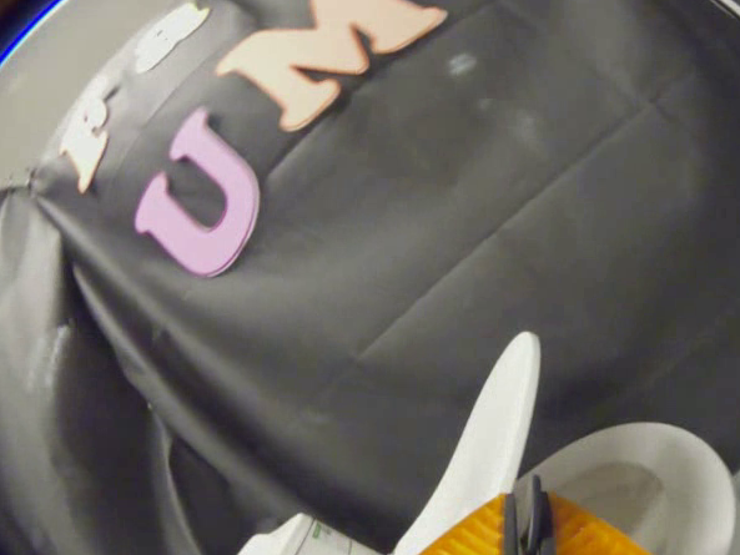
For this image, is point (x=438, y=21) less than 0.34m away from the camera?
no
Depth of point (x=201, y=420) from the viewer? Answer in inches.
That's 27.2in.
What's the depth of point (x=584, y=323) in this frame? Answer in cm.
Looks like 45.3cm.
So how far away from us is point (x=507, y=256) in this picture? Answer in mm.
Somewhere near 492mm.
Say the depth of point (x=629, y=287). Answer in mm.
Its depth is about 426mm.
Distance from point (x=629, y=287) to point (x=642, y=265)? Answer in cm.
Roughly 3.8cm in a straight line.
